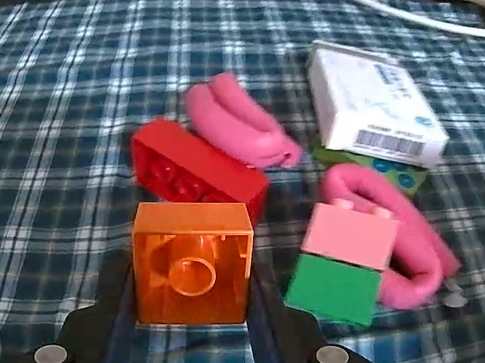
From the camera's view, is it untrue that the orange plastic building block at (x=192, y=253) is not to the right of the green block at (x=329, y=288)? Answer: no
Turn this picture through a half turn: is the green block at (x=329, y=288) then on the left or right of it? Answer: left
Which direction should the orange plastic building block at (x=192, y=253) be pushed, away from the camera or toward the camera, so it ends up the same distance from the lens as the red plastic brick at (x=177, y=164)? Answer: away from the camera
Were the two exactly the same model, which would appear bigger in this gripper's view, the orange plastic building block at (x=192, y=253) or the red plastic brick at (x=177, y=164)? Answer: the orange plastic building block
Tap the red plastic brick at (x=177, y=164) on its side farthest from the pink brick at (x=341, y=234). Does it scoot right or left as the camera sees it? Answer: right
